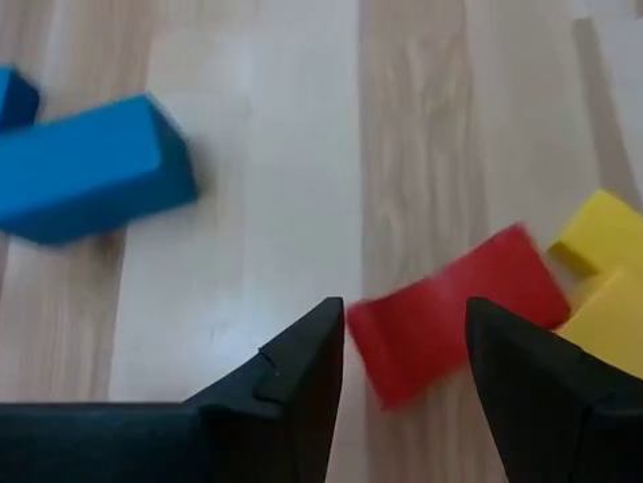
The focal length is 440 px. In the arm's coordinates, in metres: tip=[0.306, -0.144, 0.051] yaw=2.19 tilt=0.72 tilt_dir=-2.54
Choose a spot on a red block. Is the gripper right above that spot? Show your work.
Red block: pixel (446, 329)
Where the gripper would land: (397, 332)
Gap right in the picture ≈ 0.016 m
Gap up in the picture ≈ 0.002 m
Picture right, in the arm's axes = (cos(yaw), sin(yaw)) = (cos(2.19), sin(2.19)) = (-0.580, 0.814)
Picture up, in the arm's axes = (-sin(yaw), cos(yaw)) = (-0.814, -0.580)
Move = gap right × picture right + gap up × picture up = 0.016 × (-0.580, 0.814) + 0.002 × (-0.814, -0.580) = (-0.011, 0.012) m
New position = tip + move = (0.306, -0.144) + (-0.011, 0.012) = (0.295, -0.132) m
Distance to move = √((-0.011)² + 0.012²) = 0.016 m
Lined up (within 0.02 m)? 0.016 < 0.02, so yes
